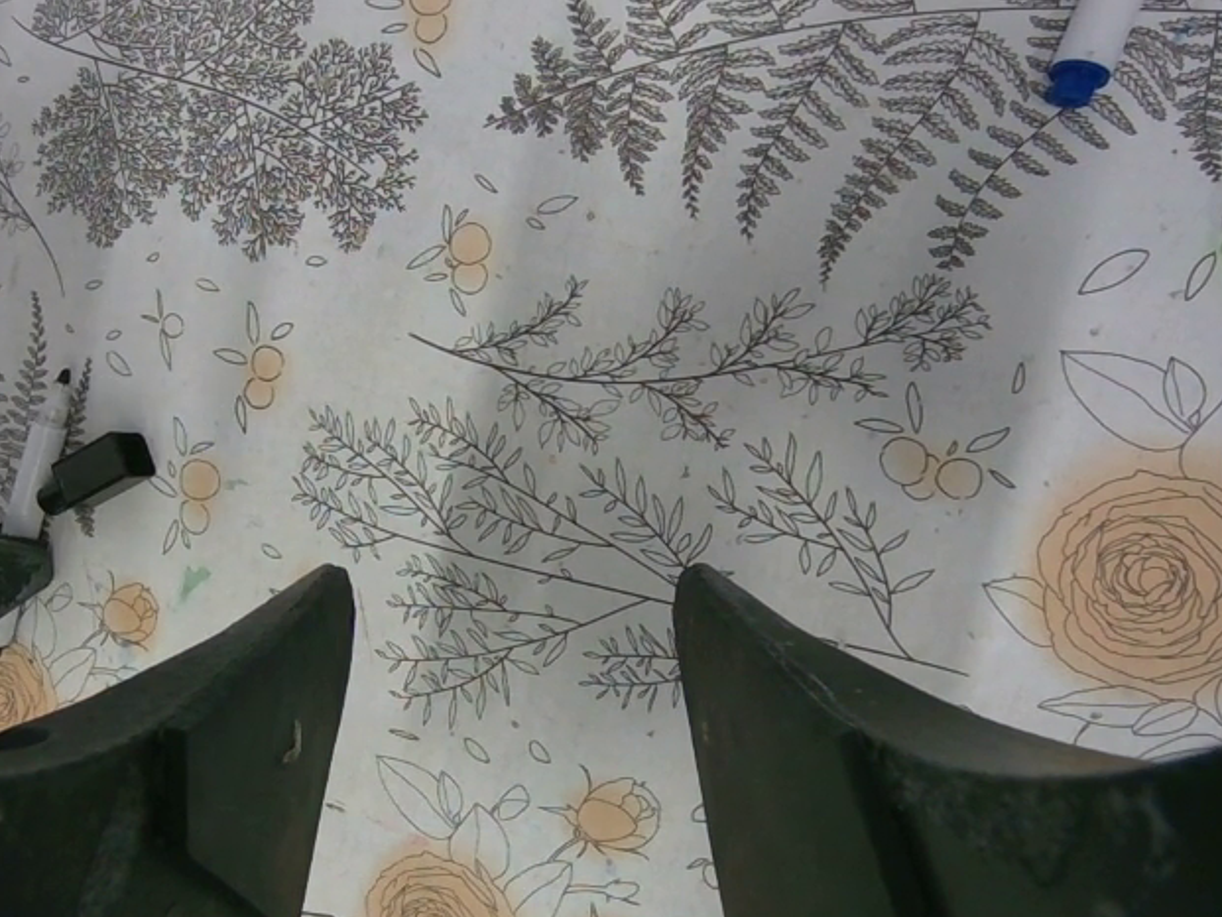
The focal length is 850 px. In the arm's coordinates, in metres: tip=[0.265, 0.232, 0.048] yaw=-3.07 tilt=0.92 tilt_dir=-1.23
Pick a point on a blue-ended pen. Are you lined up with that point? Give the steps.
Blue-ended pen: pixel (1083, 58)
Going straight down, the gripper lands at: (578, 560)
Error right in the picture ≈ 0.096 m
Error up in the picture ≈ 0.092 m
Picture right, in the arm's axes = (cos(yaw), sin(yaw)) = (cos(-3.07), sin(-3.07)) = (-0.997, -0.072)
Picture up, in the arm's axes = (-sin(yaw), cos(yaw)) = (0.072, -0.997)
Move = error right × picture right + error up × picture up = 0.096 × (-0.997, -0.072) + 0.092 × (0.072, -0.997) = (-0.089, -0.099) m
Goal = tip + move = (0.265, 0.232) + (-0.089, -0.099) = (0.176, 0.133) m
Length of the move = √((-0.089)² + (-0.099)²) = 0.133 m
Lined up (within 0.02 m)? 0.133 ≥ 0.02, so no
